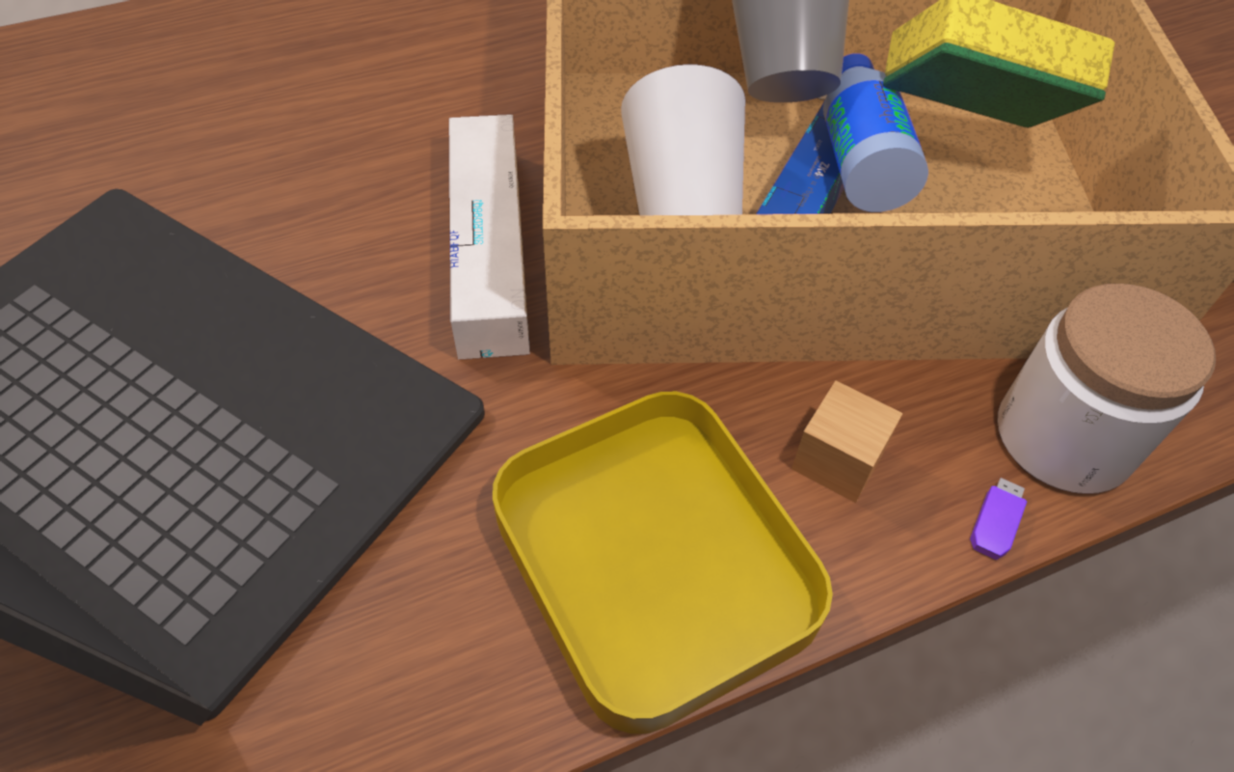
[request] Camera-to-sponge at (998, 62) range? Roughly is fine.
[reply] Somewhere near 22 in.
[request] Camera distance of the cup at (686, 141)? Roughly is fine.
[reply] It's about 22 in away.
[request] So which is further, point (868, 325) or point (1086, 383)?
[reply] Point (868, 325) lies farther out.
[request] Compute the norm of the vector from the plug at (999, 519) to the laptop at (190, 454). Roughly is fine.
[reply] Estimated: 18 in.
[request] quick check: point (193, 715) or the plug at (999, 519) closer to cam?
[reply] Point (193, 715), I think.
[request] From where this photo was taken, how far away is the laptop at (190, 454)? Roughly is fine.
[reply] Approximately 21 in.
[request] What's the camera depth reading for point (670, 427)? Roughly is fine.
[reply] The depth is 22 in.
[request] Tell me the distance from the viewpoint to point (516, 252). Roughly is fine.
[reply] Depth: 24 in.
